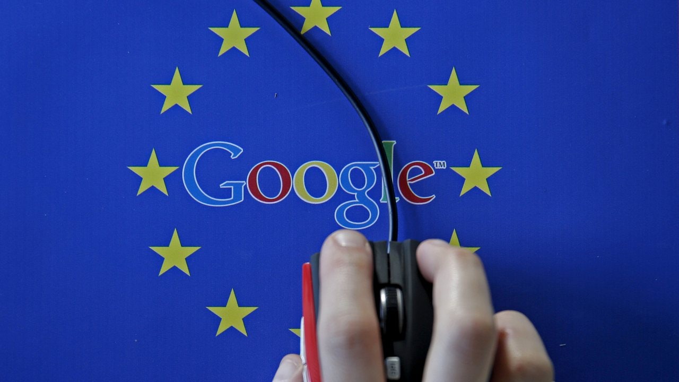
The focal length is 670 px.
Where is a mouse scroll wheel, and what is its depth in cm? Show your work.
Position in the image: (391, 311)
Endpoints: (390, 287), (392, 336)
Size in the image = √((392 - 390)² + (336 - 287)²) = 49 px
Physical size ≈ 2.1 cm
Depth = focal length × physical size / size in the image = 670 × 2.1 / 49 = 28.7 cm
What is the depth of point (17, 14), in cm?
38.4
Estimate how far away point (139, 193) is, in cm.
38.0
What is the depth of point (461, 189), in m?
0.382
